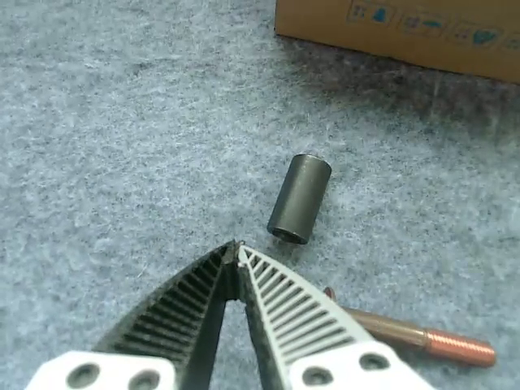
<question>Give the 3D distance separating the loose sleeve near (300,199) and the loose bolt near (414,336). A rough figure will do.</question>
<answer>Around 66 mm, point to point.</answer>
<question>What's the minimum gripper opening that fits around the loose sleeve near (300,199)? A rough figure will do.</question>
<answer>17 mm, roughly.</answer>
<question>Tell me how long the loose sleeve near (300,199) is, end to end. A rough figure will do.</question>
<answer>Best guess, 36 mm.</answer>
